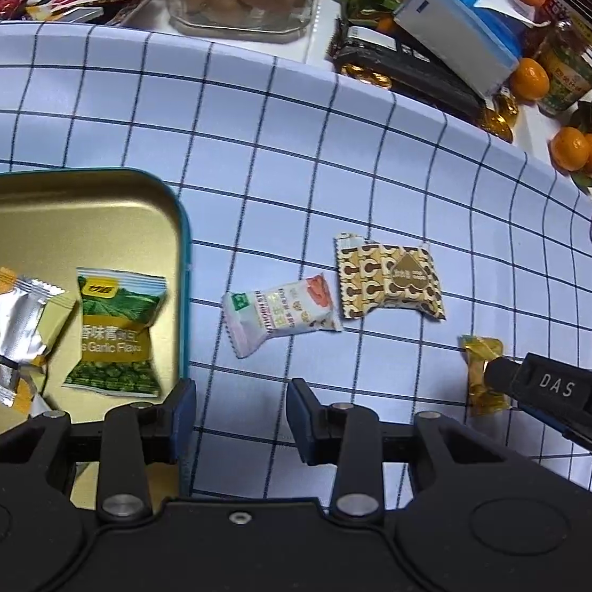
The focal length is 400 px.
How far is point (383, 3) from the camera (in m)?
0.242
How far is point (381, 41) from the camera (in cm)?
25.2
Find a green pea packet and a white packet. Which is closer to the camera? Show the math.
Green pea packet: at (118, 336), depth: about 18.6 cm
White packet: at (281, 313), depth: about 20.7 cm
Compare the depths: 18.6 < 20.7
Answer: green pea packet
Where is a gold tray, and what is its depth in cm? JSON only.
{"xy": [24, 176], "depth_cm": 20.3}
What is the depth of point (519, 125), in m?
0.265
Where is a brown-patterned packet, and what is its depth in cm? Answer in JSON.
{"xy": [389, 280], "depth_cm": 21.0}
